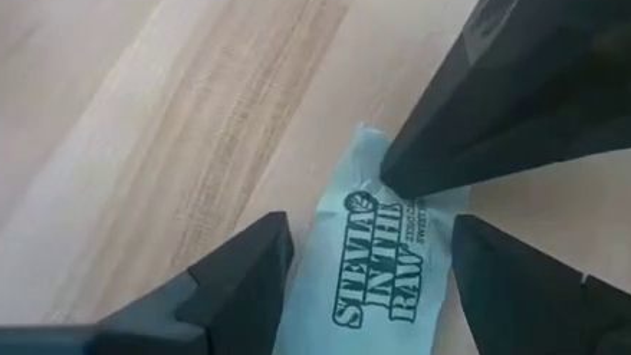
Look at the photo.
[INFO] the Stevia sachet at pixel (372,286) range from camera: 10.6cm
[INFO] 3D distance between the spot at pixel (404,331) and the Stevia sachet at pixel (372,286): 1.2cm
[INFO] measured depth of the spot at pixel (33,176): 11.0cm
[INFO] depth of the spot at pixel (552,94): 8.6cm
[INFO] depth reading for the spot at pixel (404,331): 10.4cm
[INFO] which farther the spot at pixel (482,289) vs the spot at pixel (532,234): the spot at pixel (532,234)
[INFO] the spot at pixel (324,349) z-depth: 10.3cm
